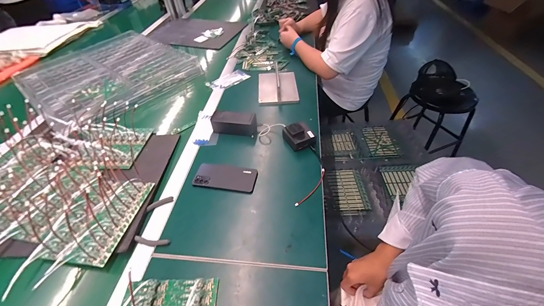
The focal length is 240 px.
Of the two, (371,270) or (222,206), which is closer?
(371,270)

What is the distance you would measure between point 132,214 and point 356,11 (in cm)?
90.9

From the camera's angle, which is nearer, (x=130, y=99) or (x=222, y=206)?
(x=222, y=206)

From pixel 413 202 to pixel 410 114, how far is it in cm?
140.8

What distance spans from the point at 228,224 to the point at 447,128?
149.5 cm

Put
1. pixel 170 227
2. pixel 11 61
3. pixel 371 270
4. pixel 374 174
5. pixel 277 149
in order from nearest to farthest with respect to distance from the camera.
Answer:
pixel 371 270
pixel 170 227
pixel 277 149
pixel 374 174
pixel 11 61

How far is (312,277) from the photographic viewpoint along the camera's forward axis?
44.2 cm

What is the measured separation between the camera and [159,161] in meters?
0.65

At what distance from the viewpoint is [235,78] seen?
36.03 inches

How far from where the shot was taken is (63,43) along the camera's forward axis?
3.951ft

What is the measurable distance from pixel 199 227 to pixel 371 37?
0.86m

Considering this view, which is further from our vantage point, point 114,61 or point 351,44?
point 114,61

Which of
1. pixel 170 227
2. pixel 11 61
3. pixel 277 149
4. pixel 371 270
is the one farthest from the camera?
pixel 11 61

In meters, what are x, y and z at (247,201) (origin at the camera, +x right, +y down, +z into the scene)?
(-0.058, 0.114, 0.559)

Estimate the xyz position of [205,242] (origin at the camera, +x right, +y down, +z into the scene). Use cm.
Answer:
(-13.9, 18.8, 50.1)

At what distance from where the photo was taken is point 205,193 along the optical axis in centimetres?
58.0

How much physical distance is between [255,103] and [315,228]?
1.569ft

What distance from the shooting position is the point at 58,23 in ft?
4.70

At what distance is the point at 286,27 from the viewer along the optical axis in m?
1.05

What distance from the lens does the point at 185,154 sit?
65.9cm

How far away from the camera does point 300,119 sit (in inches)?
29.90

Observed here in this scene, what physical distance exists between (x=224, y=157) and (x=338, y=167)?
1.790 ft

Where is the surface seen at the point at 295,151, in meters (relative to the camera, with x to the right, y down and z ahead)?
(0.065, -0.005, 0.658)
